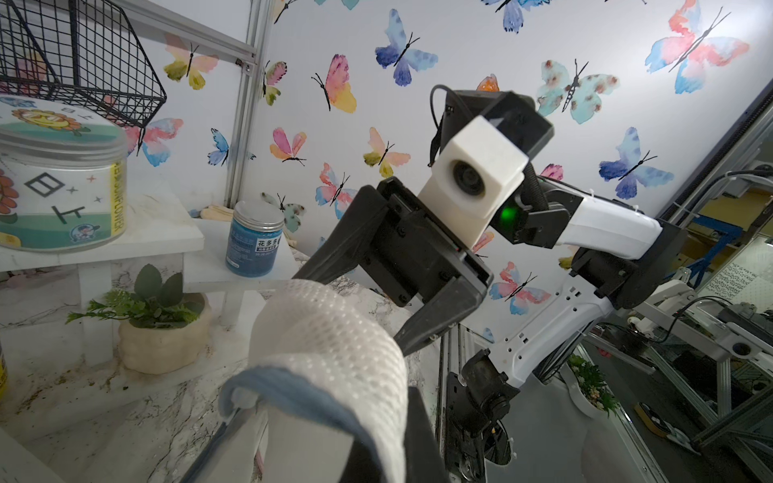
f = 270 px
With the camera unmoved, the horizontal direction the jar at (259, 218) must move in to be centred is right.
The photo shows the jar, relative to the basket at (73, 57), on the right.
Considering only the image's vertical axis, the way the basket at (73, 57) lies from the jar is up.
